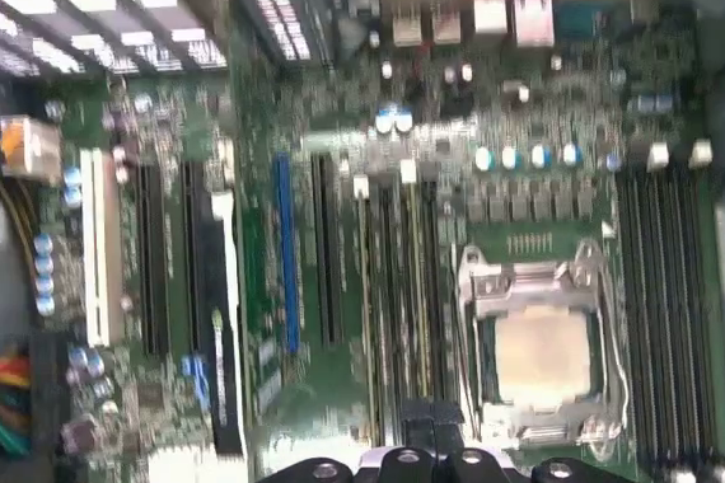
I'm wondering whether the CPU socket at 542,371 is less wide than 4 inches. Yep.
